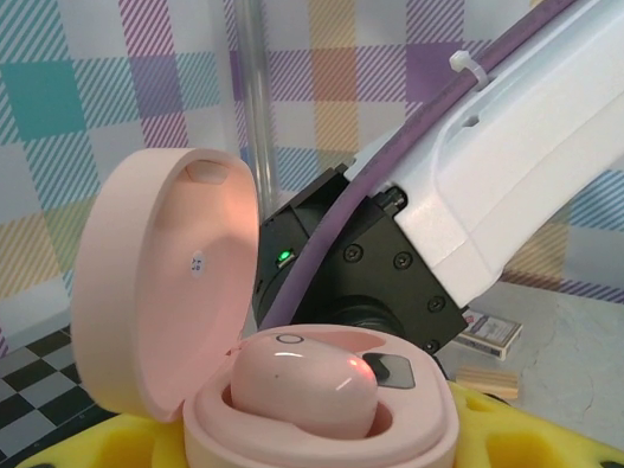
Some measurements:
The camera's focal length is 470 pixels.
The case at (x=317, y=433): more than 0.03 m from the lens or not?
Yes.
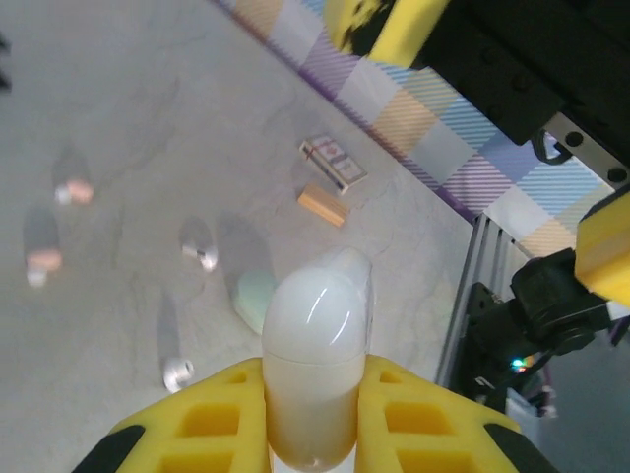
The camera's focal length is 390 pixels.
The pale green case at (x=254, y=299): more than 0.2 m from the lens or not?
Yes.
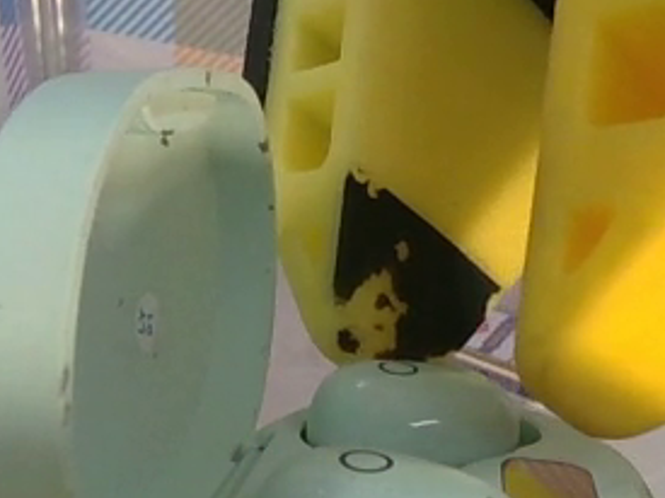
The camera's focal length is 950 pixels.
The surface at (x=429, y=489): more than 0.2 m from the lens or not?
No.
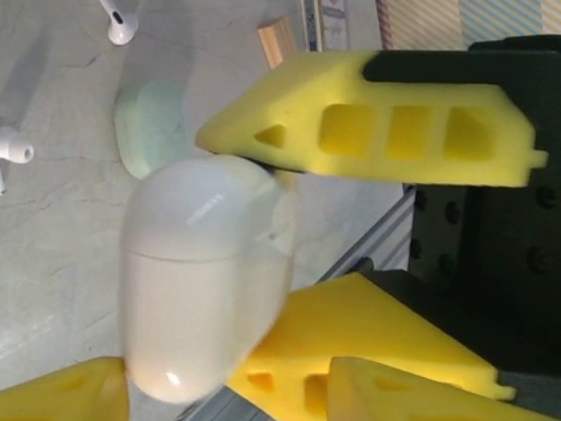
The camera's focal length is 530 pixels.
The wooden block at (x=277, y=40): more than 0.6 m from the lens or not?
No.
